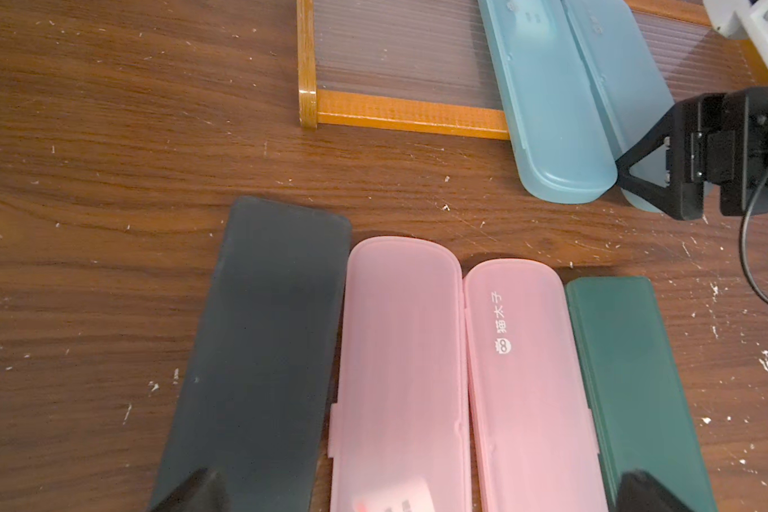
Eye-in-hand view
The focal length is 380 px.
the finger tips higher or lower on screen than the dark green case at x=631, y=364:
Lower
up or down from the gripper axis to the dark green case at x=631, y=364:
Down
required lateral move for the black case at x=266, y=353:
Left
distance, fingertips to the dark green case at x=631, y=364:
21 cm
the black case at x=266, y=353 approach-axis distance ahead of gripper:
9 cm
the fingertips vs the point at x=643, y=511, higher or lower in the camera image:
Higher
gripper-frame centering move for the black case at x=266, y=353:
Left: 9 cm and down: 4 cm
